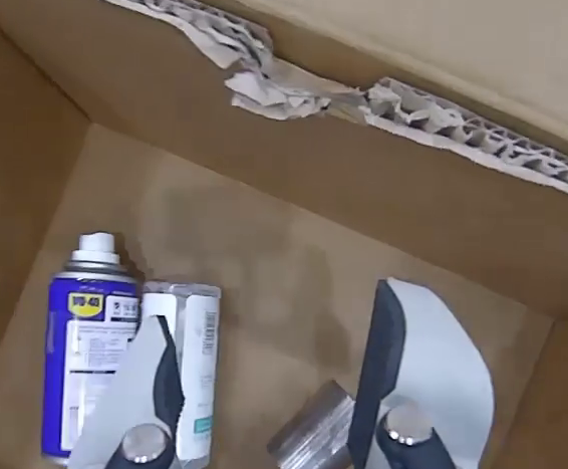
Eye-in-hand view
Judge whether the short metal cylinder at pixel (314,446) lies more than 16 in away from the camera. No
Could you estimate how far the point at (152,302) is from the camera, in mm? Approx. 237 mm
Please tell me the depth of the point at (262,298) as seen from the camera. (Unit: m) Approx. 0.273 m
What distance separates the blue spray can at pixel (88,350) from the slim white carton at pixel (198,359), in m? Approx. 0.052 m
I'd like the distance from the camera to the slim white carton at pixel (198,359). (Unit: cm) Approx. 23.6 cm
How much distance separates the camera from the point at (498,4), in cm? Approx. 12.0 cm
